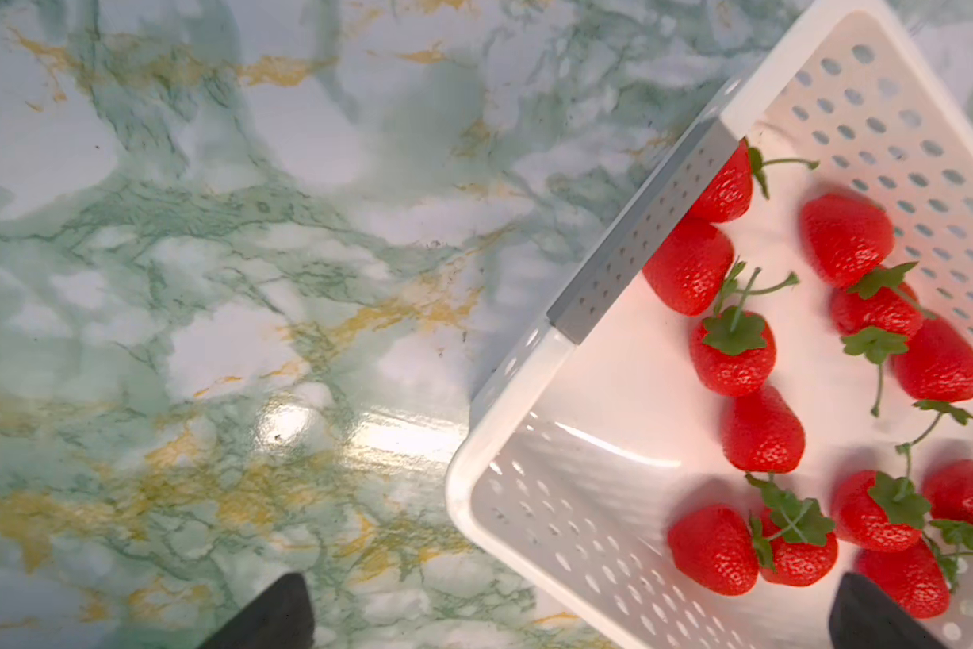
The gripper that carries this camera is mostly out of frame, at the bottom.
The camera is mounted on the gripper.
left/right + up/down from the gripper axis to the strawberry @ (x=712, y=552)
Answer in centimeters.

right by 7.5 cm, down by 13.4 cm

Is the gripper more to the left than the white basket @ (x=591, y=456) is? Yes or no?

yes

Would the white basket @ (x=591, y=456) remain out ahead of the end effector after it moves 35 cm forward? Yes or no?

no

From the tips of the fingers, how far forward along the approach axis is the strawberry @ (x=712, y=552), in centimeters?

12.0 cm

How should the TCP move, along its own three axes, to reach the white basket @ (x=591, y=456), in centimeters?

right by 1.6 cm, down by 9.6 cm, forward by 14.2 cm

